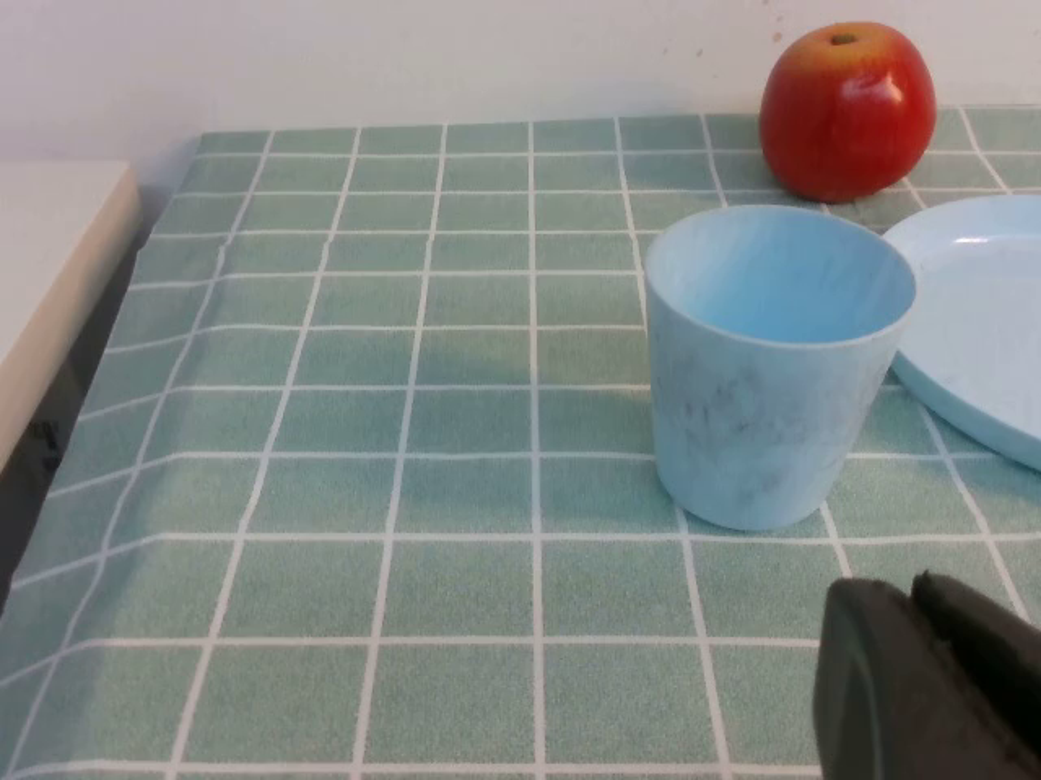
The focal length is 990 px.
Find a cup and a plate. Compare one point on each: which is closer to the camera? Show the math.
Cup: pixel (778, 304), depth ≈ 33.8 cm
Plate: pixel (970, 348), depth ≈ 41.2 cm
Depths: 33.8 < 41.2
Answer: cup
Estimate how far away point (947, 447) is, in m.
0.367
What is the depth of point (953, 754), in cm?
7.7
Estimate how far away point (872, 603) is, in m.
0.105
